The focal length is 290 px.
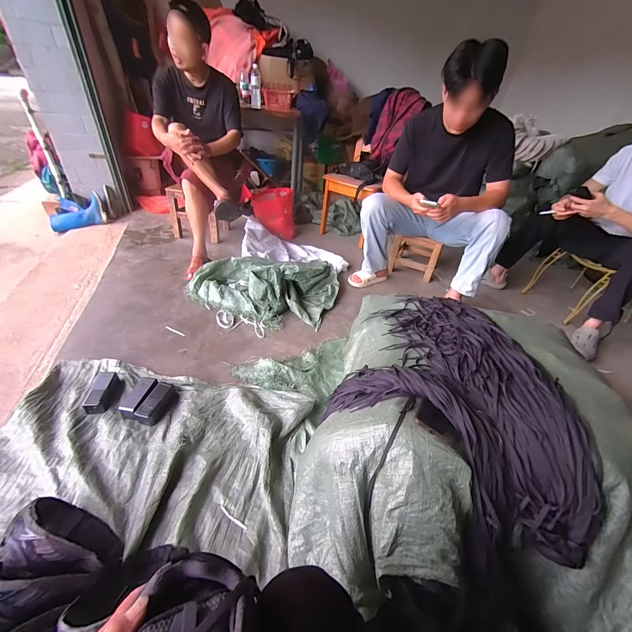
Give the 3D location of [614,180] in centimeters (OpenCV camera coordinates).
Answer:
(152.1, -68.9, 146.7)

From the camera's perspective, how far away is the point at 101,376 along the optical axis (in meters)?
0.973

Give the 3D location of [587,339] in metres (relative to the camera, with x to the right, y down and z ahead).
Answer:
(1.371, 0.120, 1.453)

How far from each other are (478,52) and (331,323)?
3.848 feet

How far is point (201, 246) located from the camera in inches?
64.00

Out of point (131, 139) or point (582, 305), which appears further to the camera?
point (131, 139)

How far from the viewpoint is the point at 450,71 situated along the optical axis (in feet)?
3.517

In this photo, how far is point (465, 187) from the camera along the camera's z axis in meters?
1.432

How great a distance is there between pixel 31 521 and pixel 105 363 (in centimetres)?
56.1

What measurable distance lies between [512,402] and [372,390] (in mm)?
308

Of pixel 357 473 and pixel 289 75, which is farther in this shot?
pixel 289 75

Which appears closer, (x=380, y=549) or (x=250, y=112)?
(x=380, y=549)

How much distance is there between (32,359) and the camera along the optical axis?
41.49 inches

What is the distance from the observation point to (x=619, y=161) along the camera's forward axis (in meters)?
1.432

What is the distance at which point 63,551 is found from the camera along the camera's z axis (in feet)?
1.845

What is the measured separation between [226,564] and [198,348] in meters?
0.963

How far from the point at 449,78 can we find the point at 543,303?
4.829ft

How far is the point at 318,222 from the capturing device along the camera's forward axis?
8.228 ft

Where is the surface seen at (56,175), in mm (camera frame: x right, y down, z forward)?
(-1815, -986, 2016)

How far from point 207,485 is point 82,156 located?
7.962ft

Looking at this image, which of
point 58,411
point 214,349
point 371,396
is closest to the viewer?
point 371,396

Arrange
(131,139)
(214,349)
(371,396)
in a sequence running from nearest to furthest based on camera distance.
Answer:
1. (371,396)
2. (214,349)
3. (131,139)

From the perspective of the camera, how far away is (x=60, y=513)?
2.172ft
